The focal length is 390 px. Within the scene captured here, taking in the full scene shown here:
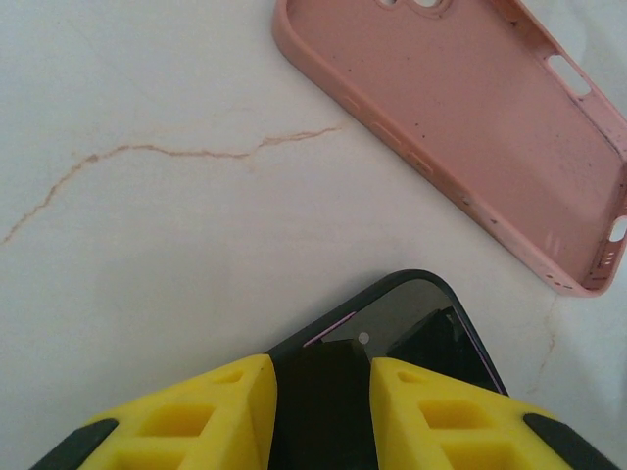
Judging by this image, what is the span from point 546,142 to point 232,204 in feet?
0.397

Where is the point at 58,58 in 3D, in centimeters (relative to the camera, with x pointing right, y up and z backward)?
(-6.3, 4.4, -9.4)

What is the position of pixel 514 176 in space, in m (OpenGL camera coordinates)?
(0.073, 0.021, -0.139)

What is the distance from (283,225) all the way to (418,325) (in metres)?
0.048

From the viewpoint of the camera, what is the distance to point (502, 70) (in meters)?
0.142

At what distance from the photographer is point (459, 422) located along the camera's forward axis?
0.071 metres

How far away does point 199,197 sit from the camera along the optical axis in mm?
102

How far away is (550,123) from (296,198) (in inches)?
4.25

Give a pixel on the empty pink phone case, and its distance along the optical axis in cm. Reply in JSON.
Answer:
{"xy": [460, 128], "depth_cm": 13.2}

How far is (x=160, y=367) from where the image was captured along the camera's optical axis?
0.309 feet

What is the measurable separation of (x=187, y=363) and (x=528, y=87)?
0.152 m

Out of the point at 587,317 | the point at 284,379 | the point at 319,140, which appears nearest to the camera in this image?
the point at 284,379

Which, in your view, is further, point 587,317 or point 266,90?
point 587,317

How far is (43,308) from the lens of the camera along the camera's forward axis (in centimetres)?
8.7

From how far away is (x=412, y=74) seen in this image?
0.420 ft

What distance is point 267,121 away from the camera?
0.111m

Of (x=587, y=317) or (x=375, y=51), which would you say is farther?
(x=587, y=317)

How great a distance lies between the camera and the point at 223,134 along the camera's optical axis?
106mm
